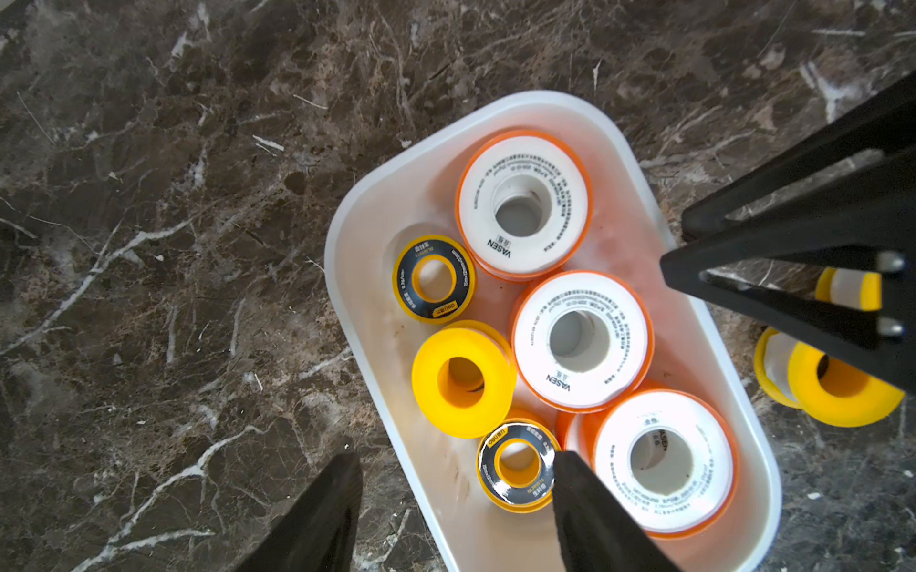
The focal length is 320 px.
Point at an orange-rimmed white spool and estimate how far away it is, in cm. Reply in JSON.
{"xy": [523, 197], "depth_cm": 19.1}
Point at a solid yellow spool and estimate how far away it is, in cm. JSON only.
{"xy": [465, 408], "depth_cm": 17.9}
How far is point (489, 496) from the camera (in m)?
0.220
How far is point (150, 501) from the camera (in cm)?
25.0
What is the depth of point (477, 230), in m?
0.173
